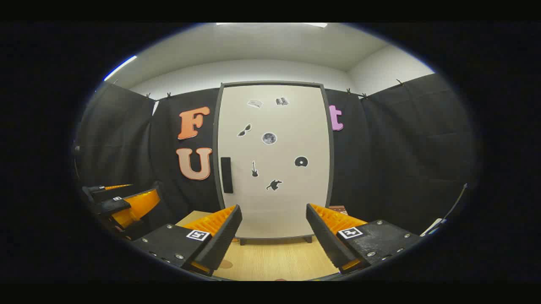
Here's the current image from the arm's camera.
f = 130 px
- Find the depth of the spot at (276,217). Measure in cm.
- It's about 40.0 centimetres away.
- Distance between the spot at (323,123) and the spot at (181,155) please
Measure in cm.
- ~100.8 centimetres
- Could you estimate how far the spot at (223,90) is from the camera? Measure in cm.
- Maybe 34.5 centimetres.
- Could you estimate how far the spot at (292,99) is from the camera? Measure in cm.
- Approximately 35.1 centimetres.
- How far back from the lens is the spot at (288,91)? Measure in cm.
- I'd say 34.7 centimetres.
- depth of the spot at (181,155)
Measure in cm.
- About 83.8 centimetres.
